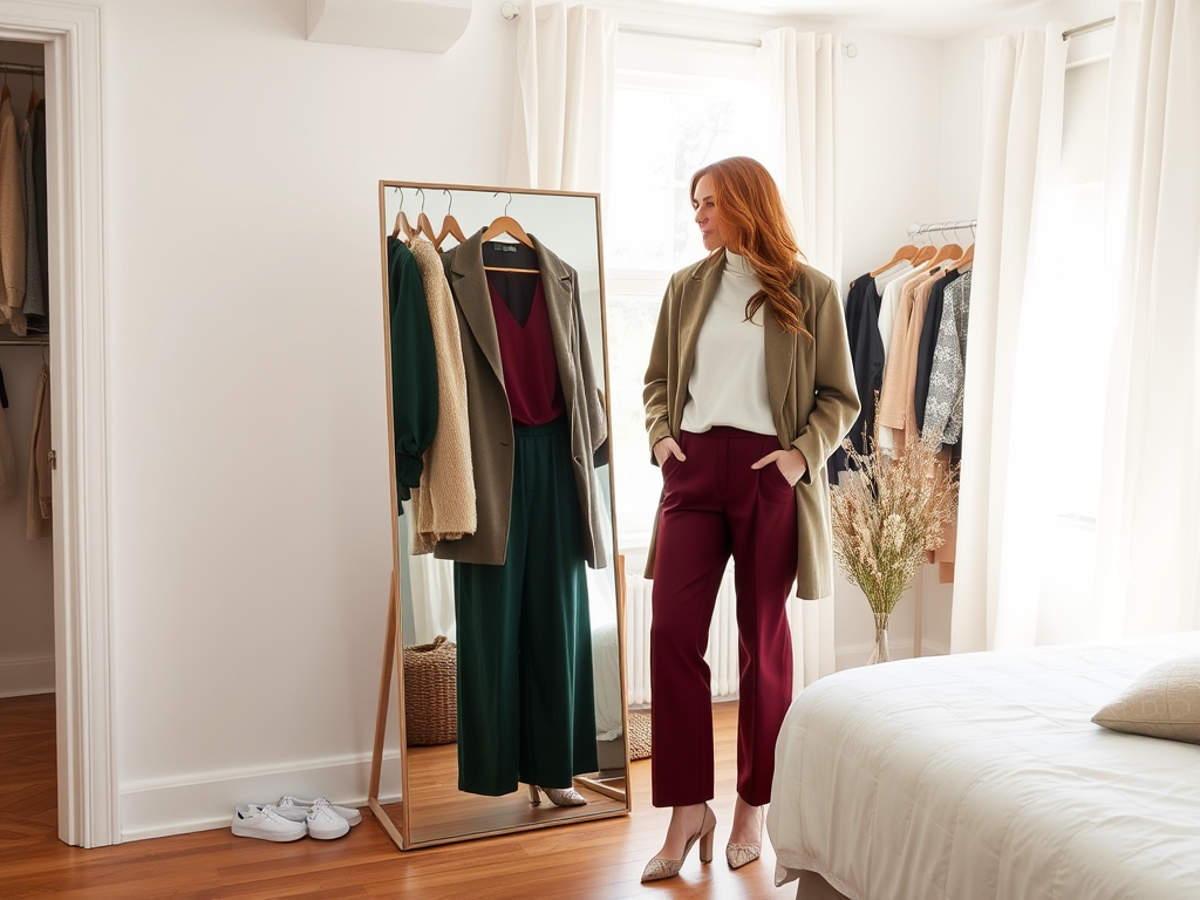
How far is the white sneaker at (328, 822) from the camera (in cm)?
284.0
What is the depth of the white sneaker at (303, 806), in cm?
292.6
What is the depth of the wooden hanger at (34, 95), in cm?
383.4
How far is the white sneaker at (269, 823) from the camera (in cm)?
282.8
